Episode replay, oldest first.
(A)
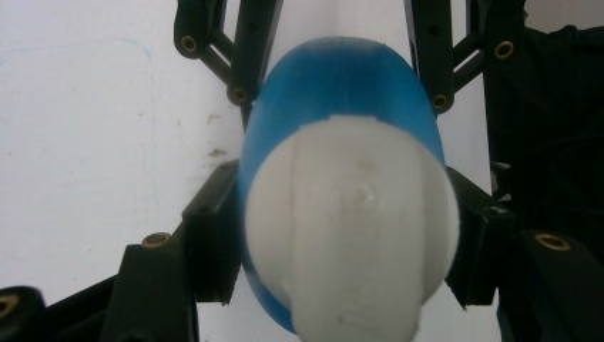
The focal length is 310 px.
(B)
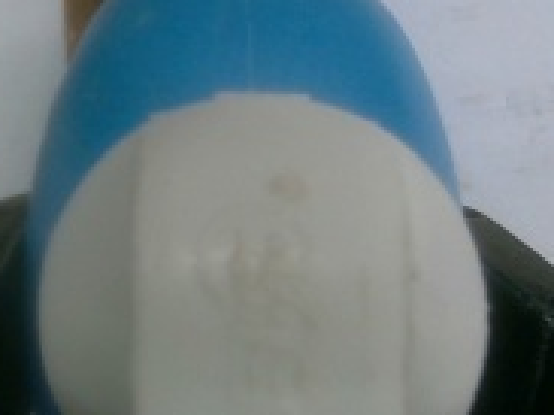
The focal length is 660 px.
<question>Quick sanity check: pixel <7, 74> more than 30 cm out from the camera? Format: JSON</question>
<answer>{"estimate": true}</answer>
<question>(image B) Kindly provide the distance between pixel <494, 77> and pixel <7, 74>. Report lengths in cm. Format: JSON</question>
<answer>{"estimate_cm": 29.3}</answer>
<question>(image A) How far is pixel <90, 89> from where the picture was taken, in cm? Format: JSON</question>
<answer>{"estimate_cm": 29.9}</answer>
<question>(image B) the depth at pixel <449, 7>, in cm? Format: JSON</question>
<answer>{"estimate_cm": 41.1}</answer>
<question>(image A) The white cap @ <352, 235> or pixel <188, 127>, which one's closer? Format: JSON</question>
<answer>{"estimate": "white cap @ <352, 235>"}</answer>
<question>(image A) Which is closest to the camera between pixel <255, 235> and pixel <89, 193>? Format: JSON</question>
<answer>{"estimate": "pixel <255, 235>"}</answer>
